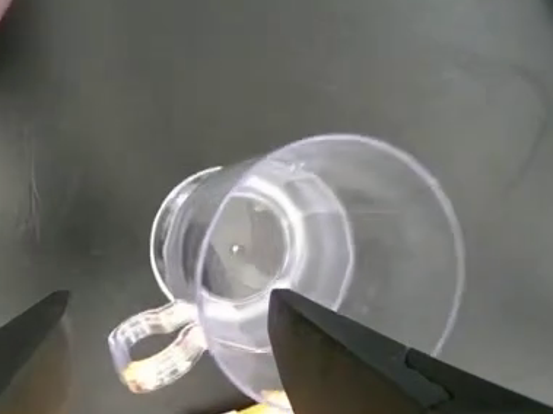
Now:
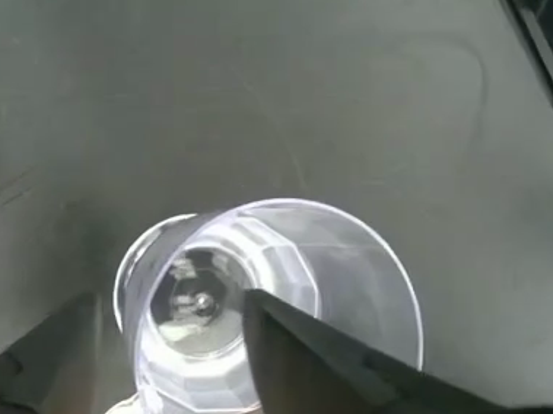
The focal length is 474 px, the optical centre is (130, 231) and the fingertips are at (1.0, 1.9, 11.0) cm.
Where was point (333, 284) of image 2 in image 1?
[373, 249]
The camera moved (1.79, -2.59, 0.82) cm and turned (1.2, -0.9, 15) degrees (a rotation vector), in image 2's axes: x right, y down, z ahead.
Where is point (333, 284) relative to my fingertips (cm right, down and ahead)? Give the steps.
Same point in image 1: (373, 249)
Lens distortion: small
Corrected for the turn = (373, 249) rotated by (-1.2, 0.9, -15) degrees = (380, 194)
Parallax in y = 194 - 284 = -90 px
Pixels from centre = 194 - 231 = -37 px
Depth = (focal length * move down - pixels from centre * move ahead) / parallax = (474 * (-2.59) - (-37) * 0.82) / (-90) = (-1227.66 - (-30.34)) / (-90) = -1197.32 / (-90) = 13.3 cm
Right of the camera = (x - centre x) * depth / focal length = (333 - 130) * 13.3 / 474 = 5.7 cm
Down from the camera = (y - centre y) * depth / focal length = (284 - 231) * 13.3 / 474 = 1.5 cm
From the fingertips = (right, down, depth) - fingertips = (5.7, 1.5, 13.3) - (1.0, 1.9, 11.0) = (4.7, -0.4, 2.3) cm
If I closed now, would that point be between the fingertips? no
